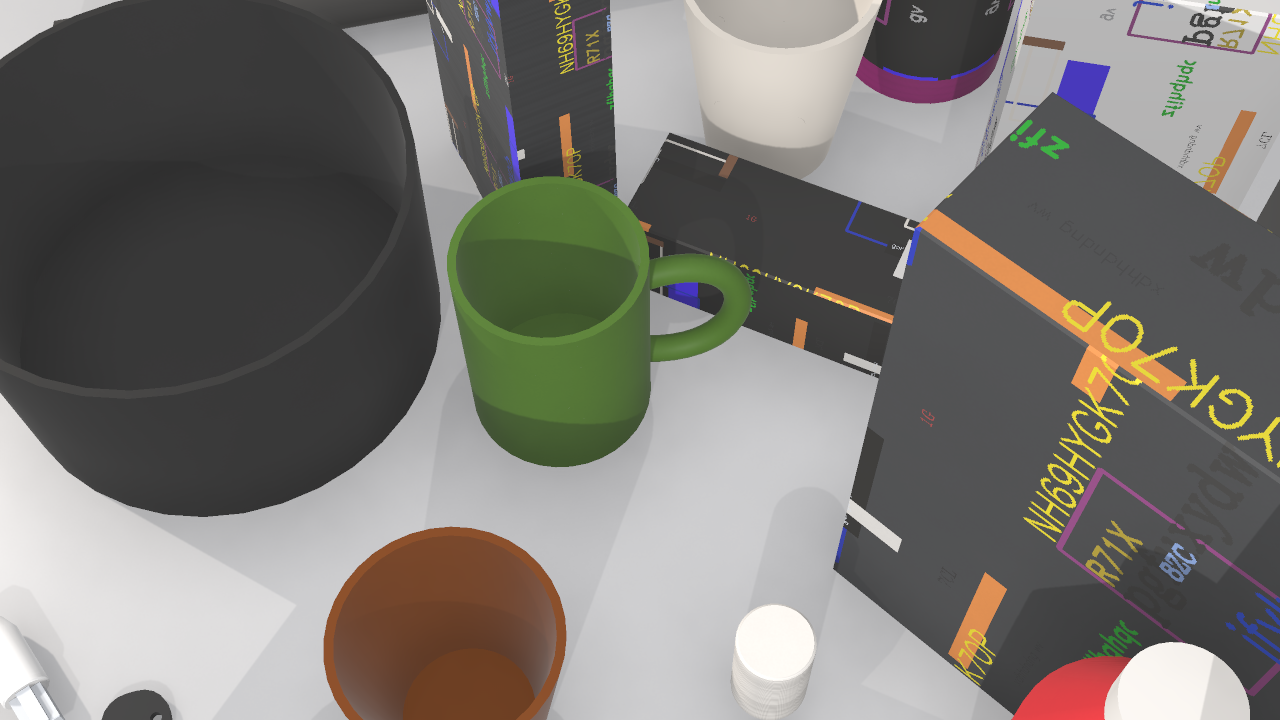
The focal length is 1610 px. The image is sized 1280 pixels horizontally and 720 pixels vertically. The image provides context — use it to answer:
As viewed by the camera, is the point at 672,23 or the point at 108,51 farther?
the point at 672,23

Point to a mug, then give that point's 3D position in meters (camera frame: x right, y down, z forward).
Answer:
(564, 286), at (-0.028, -0.028, 0.609)

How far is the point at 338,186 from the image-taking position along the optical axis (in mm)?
657

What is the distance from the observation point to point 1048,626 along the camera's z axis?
0.483 metres

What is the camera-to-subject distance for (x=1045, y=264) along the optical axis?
38.3 cm

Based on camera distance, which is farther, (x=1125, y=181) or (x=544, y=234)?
(x=544, y=234)

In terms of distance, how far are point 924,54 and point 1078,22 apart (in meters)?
0.152

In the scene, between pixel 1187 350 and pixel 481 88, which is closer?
pixel 1187 350

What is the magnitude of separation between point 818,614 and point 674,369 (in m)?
0.111

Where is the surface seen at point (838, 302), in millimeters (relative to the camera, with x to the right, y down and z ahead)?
(72, -21, 582)

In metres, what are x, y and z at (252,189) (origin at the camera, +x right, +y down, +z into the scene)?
(-0.158, -0.069, 0.656)

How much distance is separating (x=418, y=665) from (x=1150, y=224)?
11.44 inches

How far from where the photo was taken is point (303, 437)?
0.558 metres

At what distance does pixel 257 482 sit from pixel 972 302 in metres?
0.286

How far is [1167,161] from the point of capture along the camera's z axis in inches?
21.70

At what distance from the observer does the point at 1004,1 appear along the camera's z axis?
0.640 meters

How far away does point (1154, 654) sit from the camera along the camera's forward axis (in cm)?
37.7

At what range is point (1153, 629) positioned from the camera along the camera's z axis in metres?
0.439
